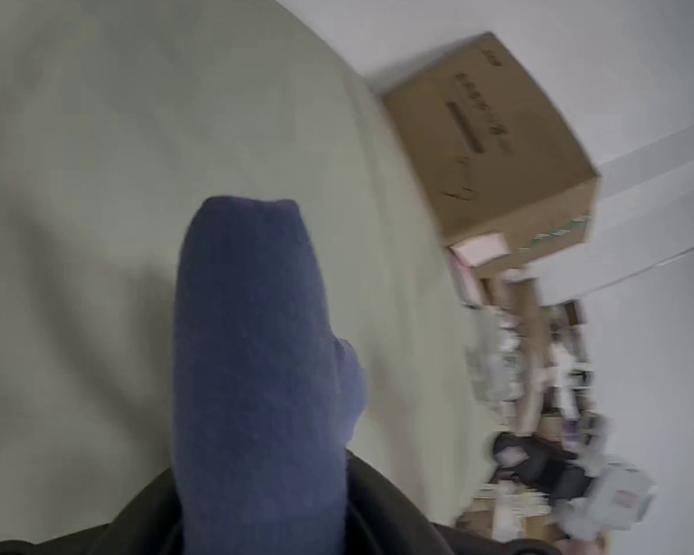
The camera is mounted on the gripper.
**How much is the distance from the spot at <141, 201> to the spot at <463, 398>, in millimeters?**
661 millimetres.

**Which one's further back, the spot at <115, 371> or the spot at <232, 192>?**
The spot at <232, 192>.

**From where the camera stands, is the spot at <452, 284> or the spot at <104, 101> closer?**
The spot at <104, 101>.

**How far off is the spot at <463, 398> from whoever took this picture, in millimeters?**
638 millimetres.

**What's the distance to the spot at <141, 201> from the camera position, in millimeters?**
185 millimetres.

